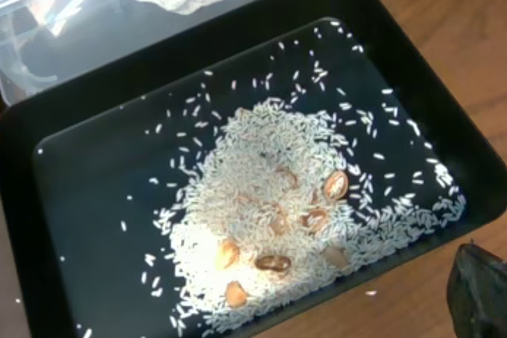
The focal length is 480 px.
State the lateral offset of the black tray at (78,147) with respect to the gripper tips. I need it in cm. Digits only. Use signs: + is right.
Answer:
-9.2
Is the gripper going to be short of the black tray even after moving 40 centimeters in the direction it points?
Answer:
no
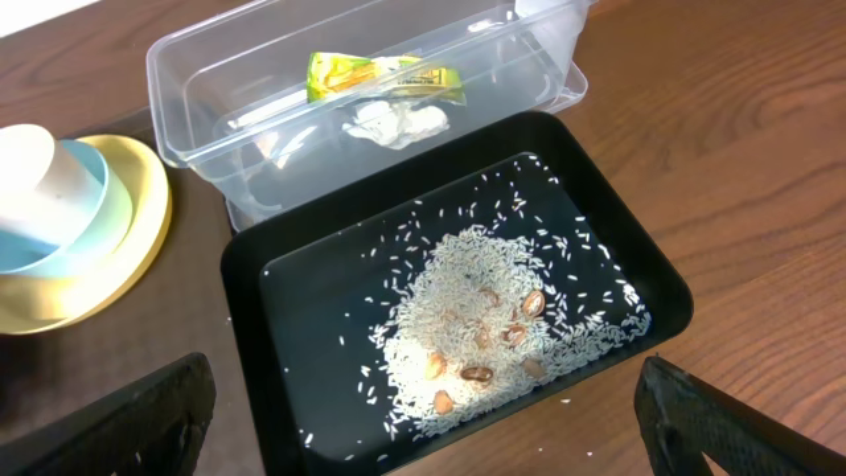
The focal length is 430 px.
State the lateral offset of the black tray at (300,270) with respect to the gripper tips. I need it in cm. Digits only. Positive means right.
Answer:
-9.2
Is the gripper going to be short of the black tray even after moving 45 centimeters in the direction it points?
Answer:
no
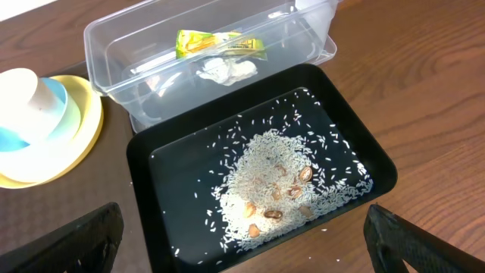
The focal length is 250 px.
State the lateral offset of the yellow plate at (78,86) with respect to the gripper tips. I need it in cm. Digits only. Positive means right.
Answer:
-25.6
Is the gripper going to be short of the yellow plate even after moving 20 centimeters in the direction it points?
Answer:
yes
